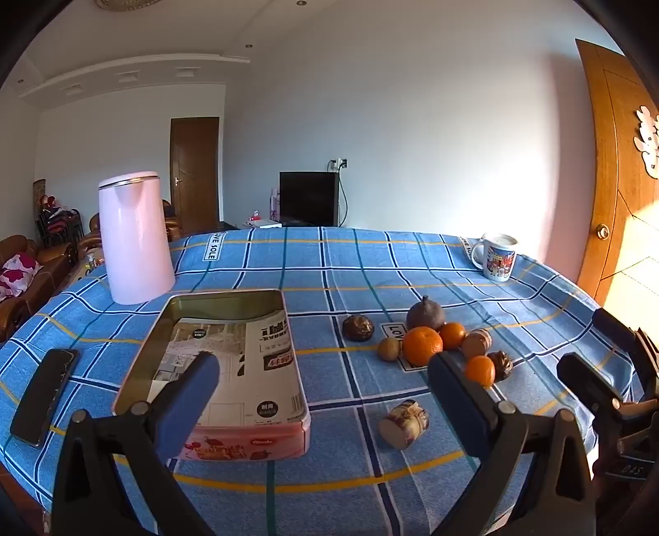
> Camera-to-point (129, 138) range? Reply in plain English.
The camera sees point (129, 138) at a depth of 2.58 meters.
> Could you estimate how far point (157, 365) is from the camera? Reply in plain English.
In this image, the depth of point (157, 365) is roughly 0.22 meters.
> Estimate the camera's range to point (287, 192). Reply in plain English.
The camera depth at point (287, 192) is 2.13 meters.
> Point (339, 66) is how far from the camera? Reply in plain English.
The range from the camera to point (339, 66) is 1.48 meters.
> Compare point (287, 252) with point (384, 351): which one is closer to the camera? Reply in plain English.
In this photo, of point (287, 252) and point (384, 351), the one closer to the camera is point (384, 351).
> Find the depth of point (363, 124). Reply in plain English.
From where the picture was taken, point (363, 124) is about 1.53 meters away.
